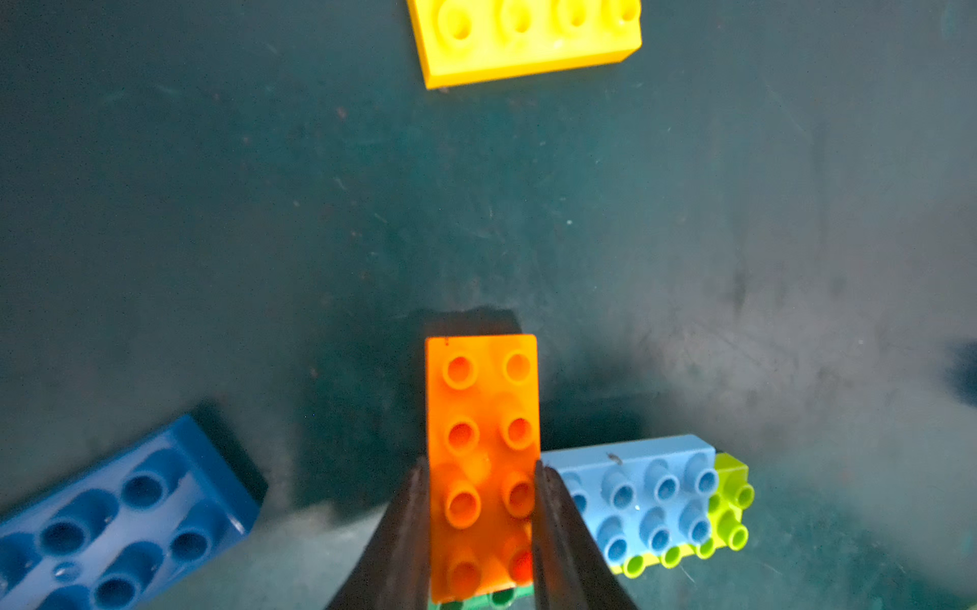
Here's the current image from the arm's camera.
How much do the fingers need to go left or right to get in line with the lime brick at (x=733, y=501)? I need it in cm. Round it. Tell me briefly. 9 centimeters to the right, approximately.
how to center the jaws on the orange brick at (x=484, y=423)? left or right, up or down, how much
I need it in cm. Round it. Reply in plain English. Needs 0 centimeters to the left and 2 centimeters up to point at the orange brick at (x=484, y=423).
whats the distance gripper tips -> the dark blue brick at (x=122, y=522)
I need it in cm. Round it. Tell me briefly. Around 8 centimeters, I'd say.
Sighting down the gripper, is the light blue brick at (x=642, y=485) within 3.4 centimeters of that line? nope
